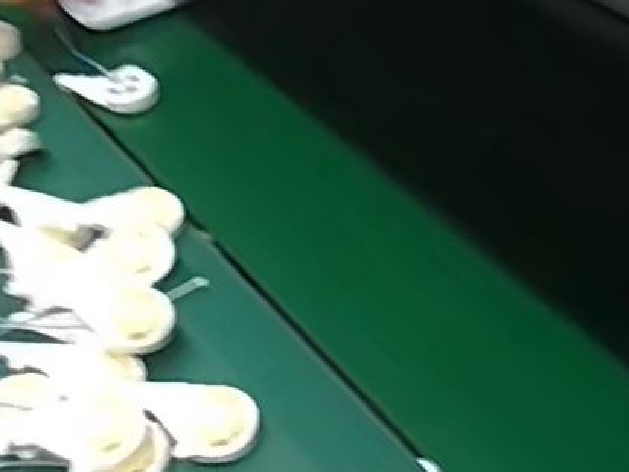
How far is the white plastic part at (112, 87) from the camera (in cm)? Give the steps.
Opposite edges: (56, 84), (159, 85)
Actual size ~ 8.6 cm
Apparent size = sqrt((159 - 56)**2 + (85 - 84)**2) = 103 px
Focal length ~ 900 px
Distance from the camera = focal length * actual size / apparent size = 900 * 8.6 / 103 = 75.1 cm
